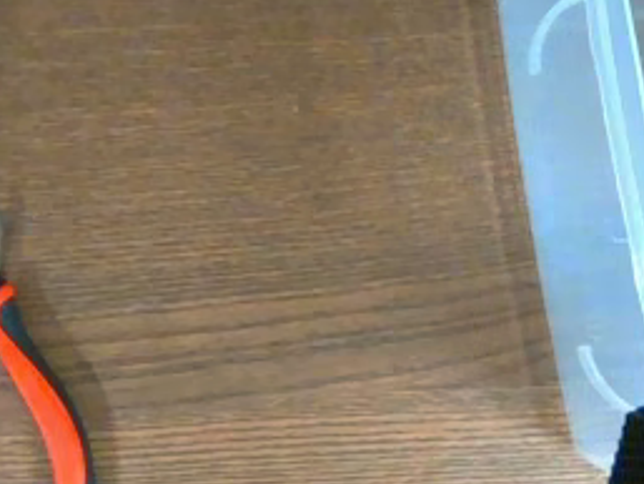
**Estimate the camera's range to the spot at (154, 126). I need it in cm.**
26.6 cm.

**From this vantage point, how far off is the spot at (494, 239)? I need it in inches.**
10.8 in.

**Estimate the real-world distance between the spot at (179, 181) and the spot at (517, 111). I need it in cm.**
11.6 cm.

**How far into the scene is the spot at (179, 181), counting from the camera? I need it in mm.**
266 mm.

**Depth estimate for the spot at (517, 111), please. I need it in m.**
0.279 m.

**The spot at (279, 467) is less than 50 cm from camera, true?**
Yes.

